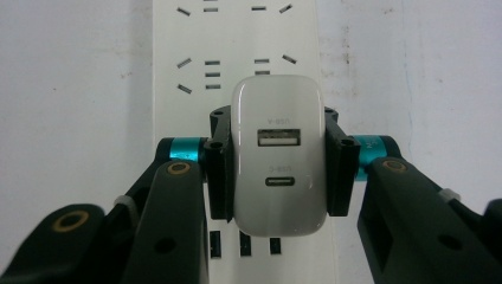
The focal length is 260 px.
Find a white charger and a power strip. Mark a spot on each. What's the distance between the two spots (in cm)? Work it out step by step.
White charger: pixel (277, 104), depth ≈ 9.4 cm
Power strip: pixel (225, 40), depth ≈ 13.2 cm
Difference in the image plane ≈ 4.5 cm
Depth difference = 13.2 - 9.4 = 3.8 cm
Total distance = √(difference in the image plane² + depth difference²) = √(4.5² + 3.8²) = 5.9 cm
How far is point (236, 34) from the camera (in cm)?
13.3
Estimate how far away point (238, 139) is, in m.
0.095
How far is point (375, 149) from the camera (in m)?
0.089
